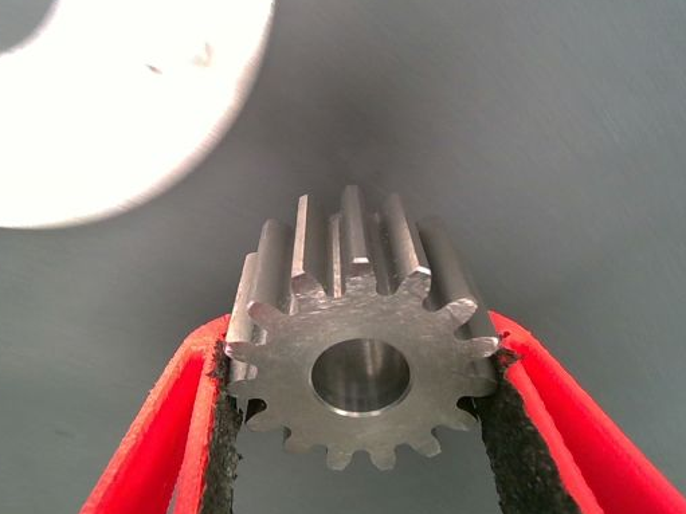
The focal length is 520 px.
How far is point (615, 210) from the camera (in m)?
0.149
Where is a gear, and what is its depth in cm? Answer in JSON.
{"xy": [316, 299], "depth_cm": 7.4}
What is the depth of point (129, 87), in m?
0.128
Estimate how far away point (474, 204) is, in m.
0.148
